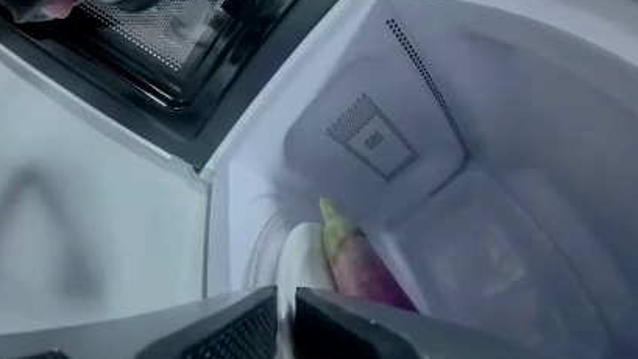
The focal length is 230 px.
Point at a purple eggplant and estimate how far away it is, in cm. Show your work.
Pixel: (361, 264)
Opposite edges: (332, 279), (375, 249)
Size in pixels = sqrt((375 - 332)^2 + (279 - 249)^2) = 52 px
Physical size ≈ 3.3 cm
Depth = focal length * physical size / size in pixels = 230 * 3.3 / 52 = 14.6 cm
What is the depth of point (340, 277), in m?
0.140
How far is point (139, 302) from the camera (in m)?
0.126
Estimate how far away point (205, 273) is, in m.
0.173
